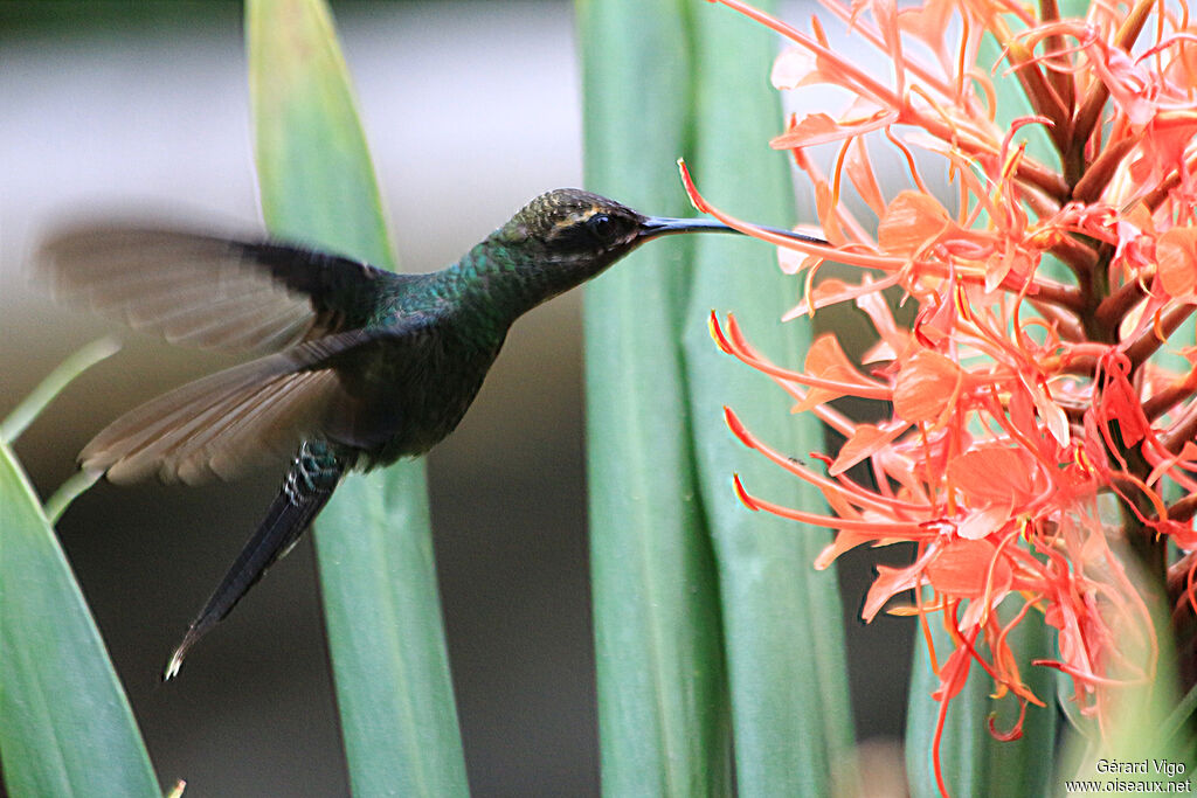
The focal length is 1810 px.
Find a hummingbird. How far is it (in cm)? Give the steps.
Location: (319, 351)
Edge pixels: (81, 452), (810, 237)
Span in the image = sqrt((810 - 81)^2 + (452 - 237)^2) = 760 px
Actual span ≈ 13.2 cm
Distance from the camera = focal length * actual span / span in the image = 1810 * 13.2 / 760 = 31.4 cm
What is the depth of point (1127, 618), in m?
0.282
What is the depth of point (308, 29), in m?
0.339
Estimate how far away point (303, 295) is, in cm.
32.8
